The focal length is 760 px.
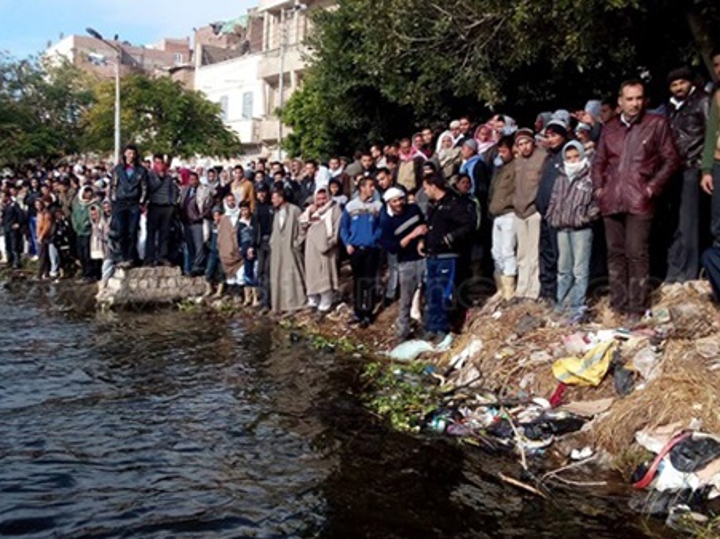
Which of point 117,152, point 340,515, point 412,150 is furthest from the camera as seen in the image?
point 117,152

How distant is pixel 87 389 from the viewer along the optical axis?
743 cm

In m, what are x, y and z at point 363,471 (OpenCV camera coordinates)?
(0.02, 1.44, 5.41)

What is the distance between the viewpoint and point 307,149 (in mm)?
21578

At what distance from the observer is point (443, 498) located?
4957 millimetres

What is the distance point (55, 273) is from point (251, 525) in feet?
45.1

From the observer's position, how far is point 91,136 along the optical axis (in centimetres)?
3307

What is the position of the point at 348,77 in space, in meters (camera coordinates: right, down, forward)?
(-0.24, -4.00, 15.80)

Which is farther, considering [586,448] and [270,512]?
[586,448]

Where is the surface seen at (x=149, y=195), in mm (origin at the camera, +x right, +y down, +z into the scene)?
(-3698, -1303, 13183)

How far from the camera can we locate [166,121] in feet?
106

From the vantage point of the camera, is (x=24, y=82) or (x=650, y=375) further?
(x=24, y=82)

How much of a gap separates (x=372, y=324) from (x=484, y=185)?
8.02ft

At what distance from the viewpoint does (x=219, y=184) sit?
14753mm

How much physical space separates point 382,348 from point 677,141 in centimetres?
409

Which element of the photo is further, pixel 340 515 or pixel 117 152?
pixel 117 152

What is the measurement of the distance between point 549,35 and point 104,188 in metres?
10.7

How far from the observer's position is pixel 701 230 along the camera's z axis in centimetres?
802

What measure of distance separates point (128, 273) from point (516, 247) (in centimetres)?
704

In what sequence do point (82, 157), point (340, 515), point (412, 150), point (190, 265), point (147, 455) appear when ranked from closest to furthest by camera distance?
point (340, 515)
point (147, 455)
point (412, 150)
point (190, 265)
point (82, 157)

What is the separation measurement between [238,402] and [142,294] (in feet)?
21.8

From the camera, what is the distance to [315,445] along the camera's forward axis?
5947 mm

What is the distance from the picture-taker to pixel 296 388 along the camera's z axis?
7693mm
